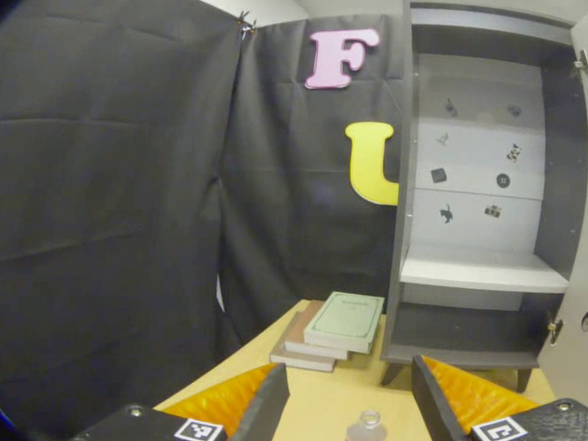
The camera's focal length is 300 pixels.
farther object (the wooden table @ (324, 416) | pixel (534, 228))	pixel (534, 228)
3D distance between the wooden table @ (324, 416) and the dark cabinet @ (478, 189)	746 millimetres
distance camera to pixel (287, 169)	1069 millimetres
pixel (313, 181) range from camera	1023 millimetres
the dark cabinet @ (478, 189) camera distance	651 millimetres
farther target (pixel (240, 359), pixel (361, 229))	pixel (361, 229)
